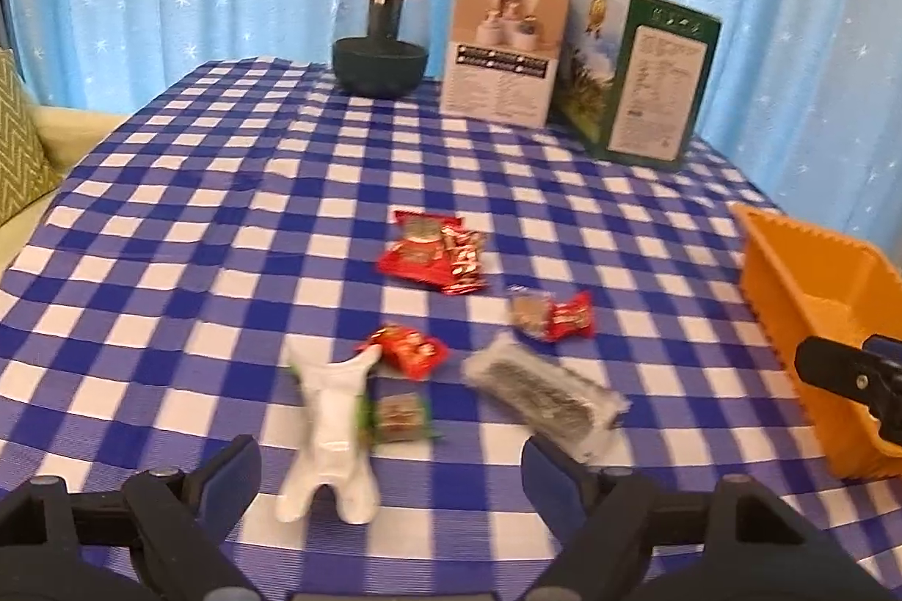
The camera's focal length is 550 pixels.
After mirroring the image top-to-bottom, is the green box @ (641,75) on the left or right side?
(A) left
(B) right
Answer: B
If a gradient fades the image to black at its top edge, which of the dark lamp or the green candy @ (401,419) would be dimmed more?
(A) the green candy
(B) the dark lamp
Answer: B
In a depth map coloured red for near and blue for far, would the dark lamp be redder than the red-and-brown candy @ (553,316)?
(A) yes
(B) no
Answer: B
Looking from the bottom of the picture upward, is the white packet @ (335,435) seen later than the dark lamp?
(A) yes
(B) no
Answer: B
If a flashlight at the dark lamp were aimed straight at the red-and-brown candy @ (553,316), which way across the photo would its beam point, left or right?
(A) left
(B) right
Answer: B
